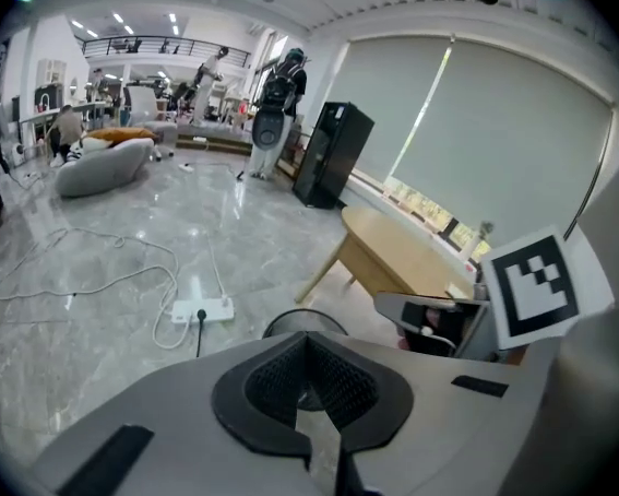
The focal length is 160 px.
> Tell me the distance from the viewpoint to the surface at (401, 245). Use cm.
It's about 50.5 cm away.
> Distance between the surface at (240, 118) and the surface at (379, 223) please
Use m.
It's about 4.976 m.
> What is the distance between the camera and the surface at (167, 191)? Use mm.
Its depth is about 1012 mm.
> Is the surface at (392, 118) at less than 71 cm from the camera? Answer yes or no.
No.
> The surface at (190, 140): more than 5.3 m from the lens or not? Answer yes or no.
No.
